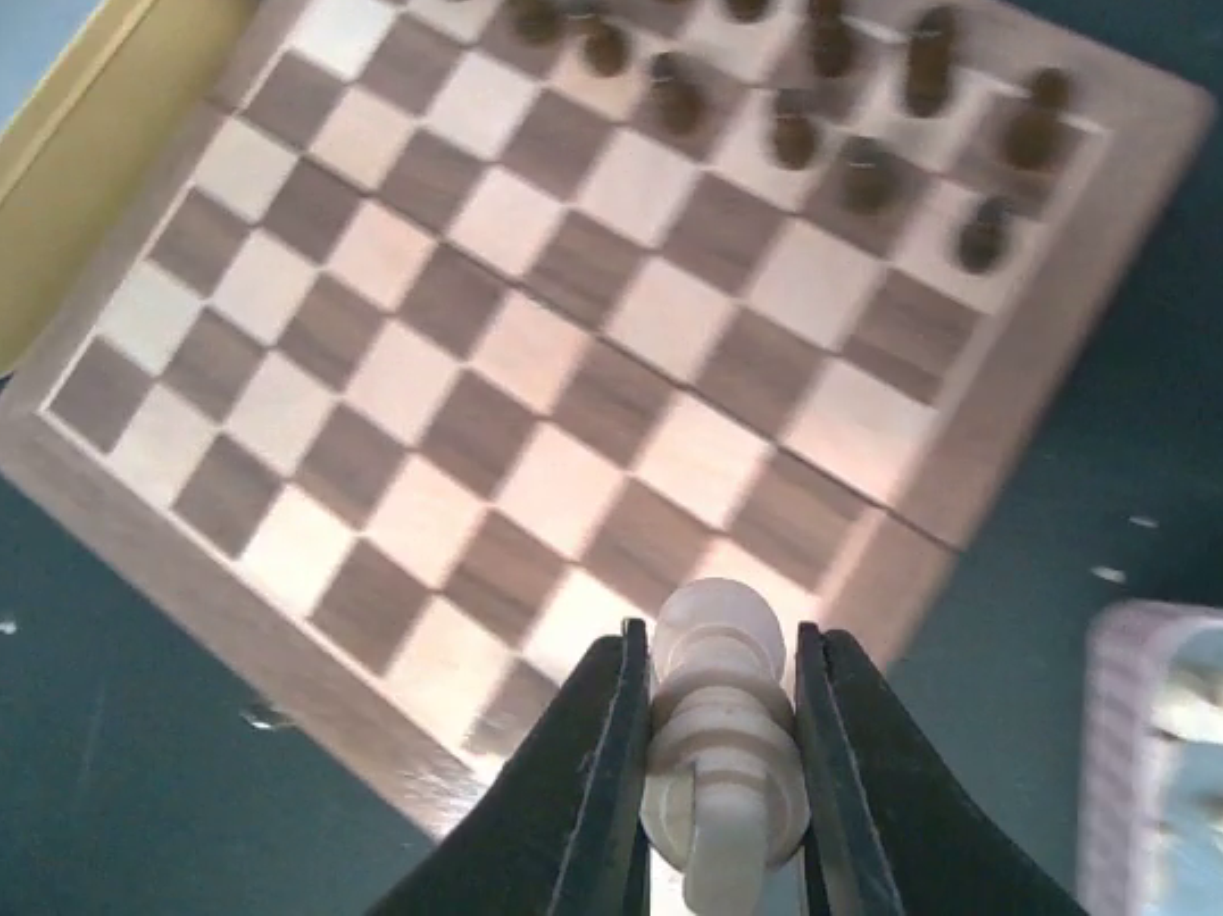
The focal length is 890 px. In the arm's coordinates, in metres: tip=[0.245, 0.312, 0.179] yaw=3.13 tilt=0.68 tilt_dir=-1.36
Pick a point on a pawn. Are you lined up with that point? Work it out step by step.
Pawn: at (671, 87)
Spot straight below the gripper: (721, 682)
Error right in the image: about -0.034 m
Error up in the image: about 0.142 m
Image right, in the arm's axes = (cos(yaw), sin(yaw)) = (cos(3.13), sin(3.13)) = (-1.000, 0.012)
Image up, in the arm's axes = (-sin(yaw), cos(yaw)) = (-0.012, -1.000)
Move = error right * image right + error up * image up = -0.034 * (-1.000, 0.012) + 0.142 * (-0.012, -1.000) = (0.032, -0.142) m
Goal = tip + move = (0.245, 0.312) + (0.032, -0.142) = (0.277, 0.170) m
Distance to move = sqrt(0.032^2 + (-0.142)^2) = 0.146 m
Lined up (within 0.02 m)? 0.146 >= 0.02, so no
